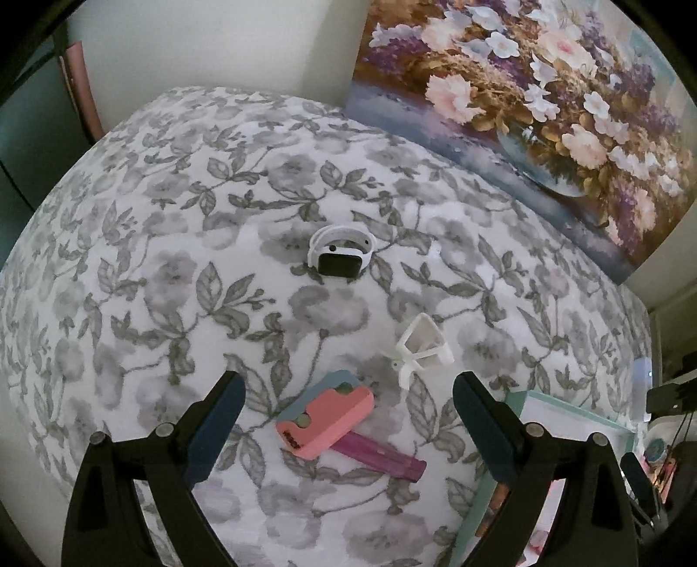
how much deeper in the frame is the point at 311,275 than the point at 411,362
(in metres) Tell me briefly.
0.048 meters, approximately.
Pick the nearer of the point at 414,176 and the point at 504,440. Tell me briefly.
The point at 504,440, by the look of it.
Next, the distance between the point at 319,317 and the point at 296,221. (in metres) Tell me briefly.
Around 0.098 meters, point to point.
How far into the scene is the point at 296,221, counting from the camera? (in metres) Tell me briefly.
Somewhere near 0.250 meters.
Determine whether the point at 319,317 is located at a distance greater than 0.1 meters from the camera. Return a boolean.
true
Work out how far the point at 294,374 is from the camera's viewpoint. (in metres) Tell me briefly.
Maybe 0.201 meters.
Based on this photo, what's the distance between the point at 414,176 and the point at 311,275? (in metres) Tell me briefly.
Best guess: 0.195 meters.
